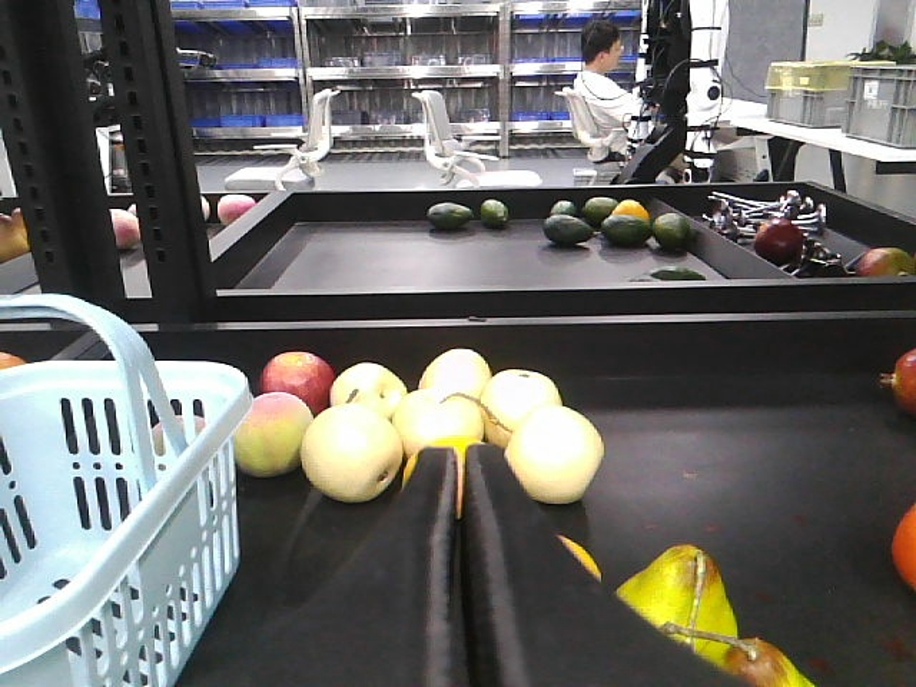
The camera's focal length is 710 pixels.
The Euclidean distance from the gripper fingertips to the pear located at column 680, row 593 is 33.0 centimeters.
